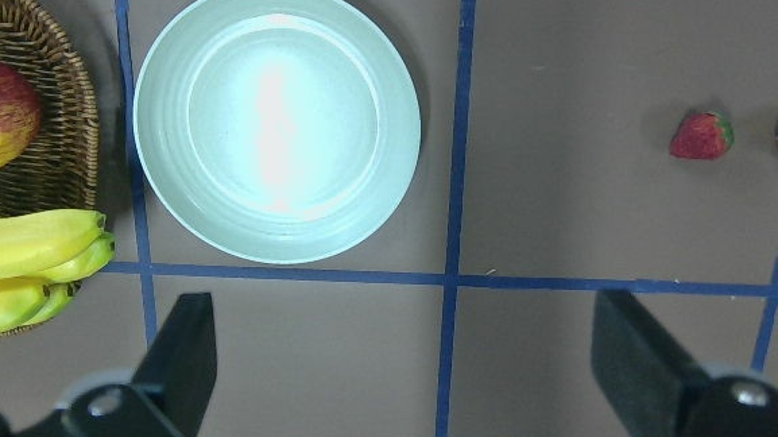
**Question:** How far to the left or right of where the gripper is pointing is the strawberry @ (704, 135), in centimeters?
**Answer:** 21.0 right

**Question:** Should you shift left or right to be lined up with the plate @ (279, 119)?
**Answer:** left

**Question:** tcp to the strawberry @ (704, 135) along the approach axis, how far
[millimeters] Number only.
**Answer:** 263

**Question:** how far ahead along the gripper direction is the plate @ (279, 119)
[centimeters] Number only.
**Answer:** 29.2

